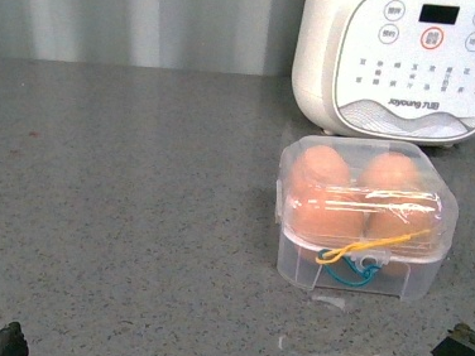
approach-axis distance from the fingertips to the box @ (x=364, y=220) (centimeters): 17.8
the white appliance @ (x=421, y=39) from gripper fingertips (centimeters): 43.7
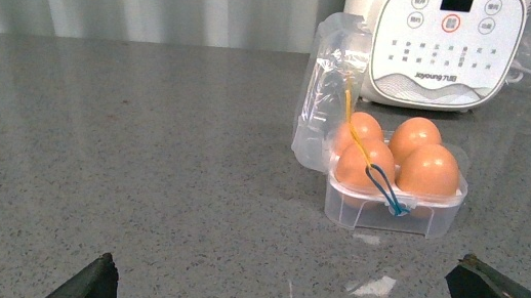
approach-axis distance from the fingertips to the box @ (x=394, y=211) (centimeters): 16.4
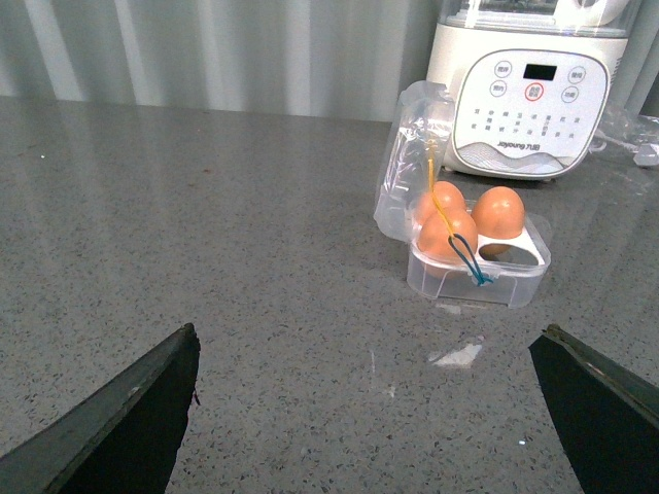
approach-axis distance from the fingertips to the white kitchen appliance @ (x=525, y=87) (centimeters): 38.8
